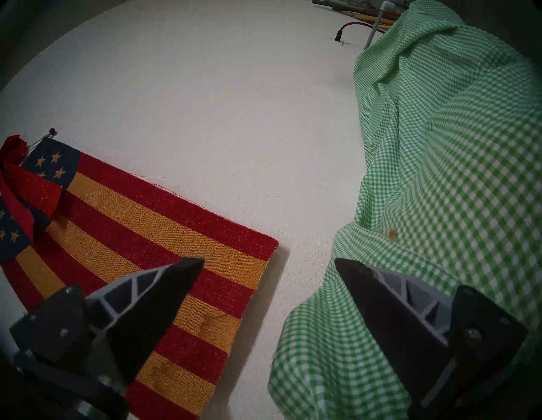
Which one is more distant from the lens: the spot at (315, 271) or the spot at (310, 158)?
the spot at (310, 158)
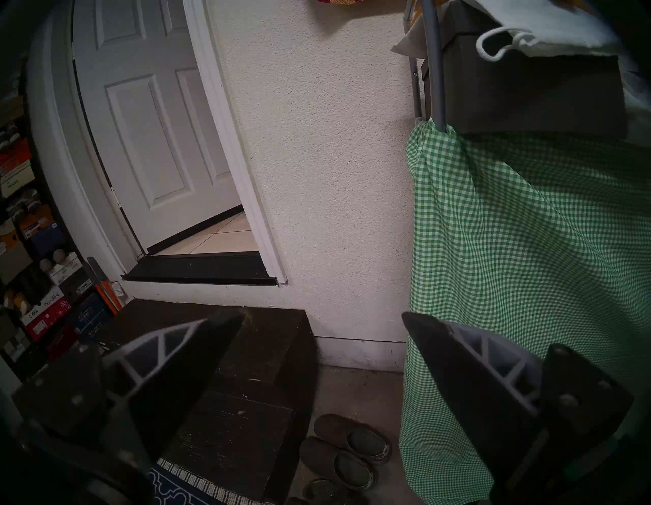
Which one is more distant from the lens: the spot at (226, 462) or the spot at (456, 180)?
the spot at (226, 462)
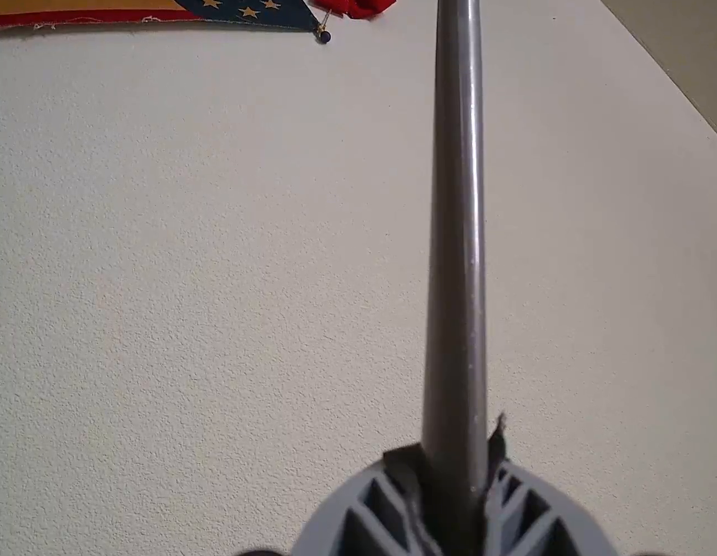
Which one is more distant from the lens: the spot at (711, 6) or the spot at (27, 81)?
the spot at (711, 6)
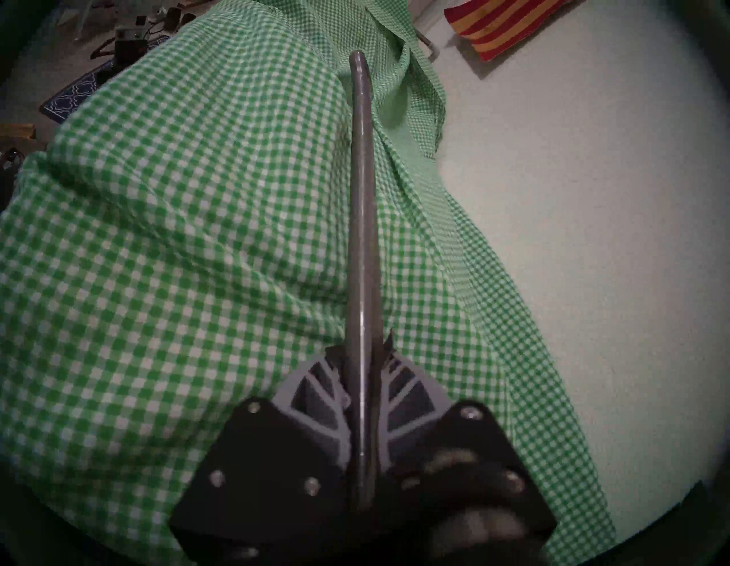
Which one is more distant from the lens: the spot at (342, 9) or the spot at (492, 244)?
the spot at (342, 9)
